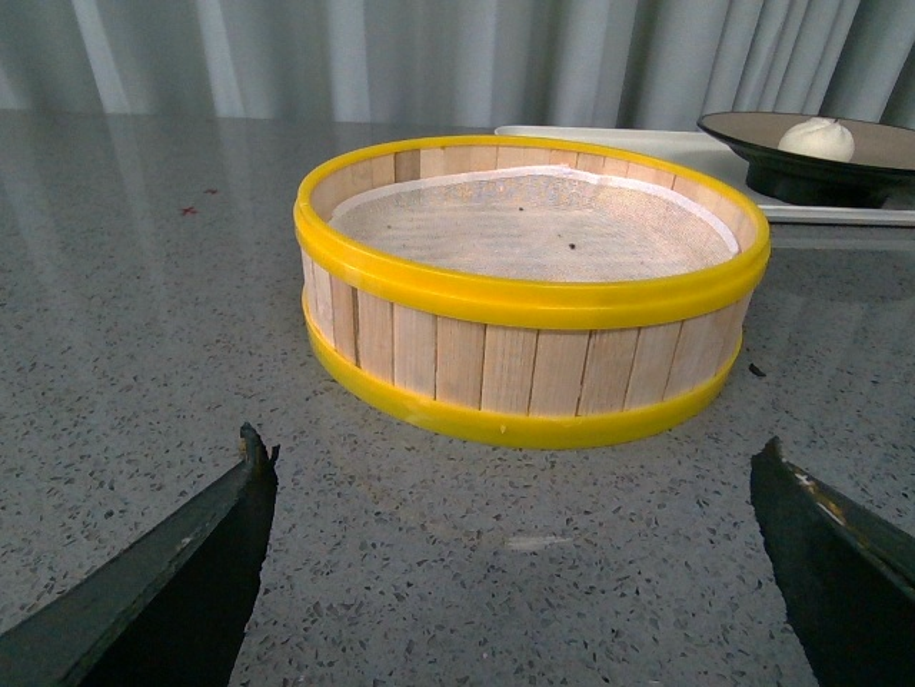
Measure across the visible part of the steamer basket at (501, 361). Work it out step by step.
True size ≈ 17.6 cm
Edge pixels: (305, 275), (746, 309)
Apparent size = √((746 - 305)² + (309 - 275)²) = 442 px
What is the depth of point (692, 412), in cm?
23.0
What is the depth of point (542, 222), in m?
0.342
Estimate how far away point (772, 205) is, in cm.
47.0
